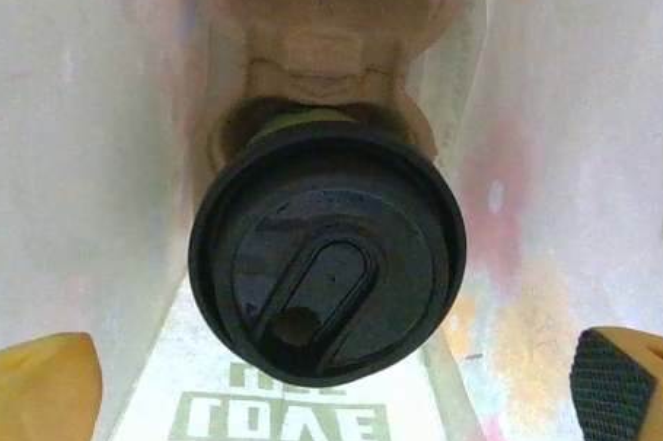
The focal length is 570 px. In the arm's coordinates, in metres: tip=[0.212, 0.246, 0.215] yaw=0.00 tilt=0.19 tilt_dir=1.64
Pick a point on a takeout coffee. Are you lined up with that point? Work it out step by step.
Takeout coffee: pixel (330, 253)
Spot straight below the gripper: (339, 199)
Offset right in the image ≈ -0.003 m
Offset up in the image ≈ -0.018 m
Image right, in the arm's axes = (cos(yaw), sin(yaw)) = (cos(0.00), sin(0.00)) = (1.000, 0.000)
Image up, in the arm's axes = (-sin(yaw), cos(yaw)) = (0.000, 1.000)
Move = offset right × image right + offset up × image up = -0.003 × (1.000, 0.000) + (-0.018) × (0.000, 1.000) = (-0.003, -0.018) m
New position = tip + move = (0.212, 0.246) + (-0.003, -0.018) = (0.209, 0.228) m
Distance to move = √((-0.003)² + (-0.018)²) = 0.018 m
Lined up (within 0.02 m)? 0.018 < 0.02, so yes
